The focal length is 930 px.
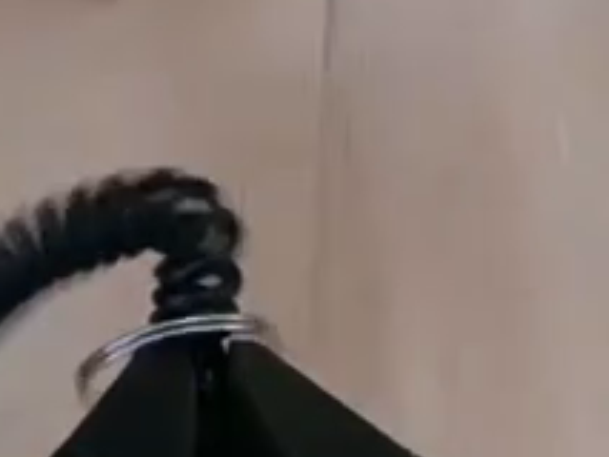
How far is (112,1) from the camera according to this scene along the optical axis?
206 millimetres

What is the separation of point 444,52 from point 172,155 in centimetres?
6.8

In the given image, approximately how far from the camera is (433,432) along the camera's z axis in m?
0.166

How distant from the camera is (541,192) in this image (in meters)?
0.199

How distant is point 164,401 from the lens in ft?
0.284

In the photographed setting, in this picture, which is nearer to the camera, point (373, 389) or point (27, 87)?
point (373, 389)

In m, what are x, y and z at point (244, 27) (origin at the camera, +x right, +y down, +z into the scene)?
(-0.014, -0.045, 0.209)

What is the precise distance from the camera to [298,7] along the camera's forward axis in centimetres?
21.5

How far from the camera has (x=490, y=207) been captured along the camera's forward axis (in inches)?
7.66

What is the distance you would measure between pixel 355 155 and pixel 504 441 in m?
0.063

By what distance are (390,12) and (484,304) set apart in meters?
0.075

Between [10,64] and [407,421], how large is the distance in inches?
4.26

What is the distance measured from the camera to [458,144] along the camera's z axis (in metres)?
0.202

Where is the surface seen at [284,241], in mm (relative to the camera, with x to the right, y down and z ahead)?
(-5, 2, 181)

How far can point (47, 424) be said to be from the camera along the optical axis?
15.2cm

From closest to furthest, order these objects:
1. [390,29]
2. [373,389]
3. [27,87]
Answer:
[373,389], [27,87], [390,29]

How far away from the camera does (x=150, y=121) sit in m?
0.190

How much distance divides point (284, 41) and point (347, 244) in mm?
53

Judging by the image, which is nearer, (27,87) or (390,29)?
(27,87)

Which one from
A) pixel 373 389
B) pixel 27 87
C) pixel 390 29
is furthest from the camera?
pixel 390 29

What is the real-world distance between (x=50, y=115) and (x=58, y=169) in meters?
0.014

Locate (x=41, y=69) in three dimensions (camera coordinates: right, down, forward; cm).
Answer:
(-5.6, -3.4, 19.2)
